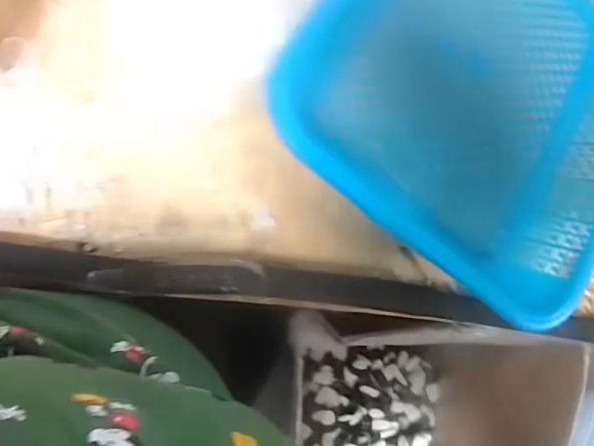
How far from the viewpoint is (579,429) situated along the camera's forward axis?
0.546m

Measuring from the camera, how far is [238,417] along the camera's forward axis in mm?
255

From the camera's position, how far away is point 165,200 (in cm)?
37.9

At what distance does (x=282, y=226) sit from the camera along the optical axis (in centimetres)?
39.8

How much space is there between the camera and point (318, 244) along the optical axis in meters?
0.406

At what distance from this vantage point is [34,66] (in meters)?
0.344

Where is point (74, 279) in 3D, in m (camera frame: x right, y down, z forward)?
(-0.156, 0.037, 0.362)

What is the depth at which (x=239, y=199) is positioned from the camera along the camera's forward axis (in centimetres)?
39.0

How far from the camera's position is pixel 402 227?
0.347 metres

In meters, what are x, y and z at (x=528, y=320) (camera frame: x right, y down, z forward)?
(0.169, 0.060, 0.367)

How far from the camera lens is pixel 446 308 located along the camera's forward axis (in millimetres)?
406
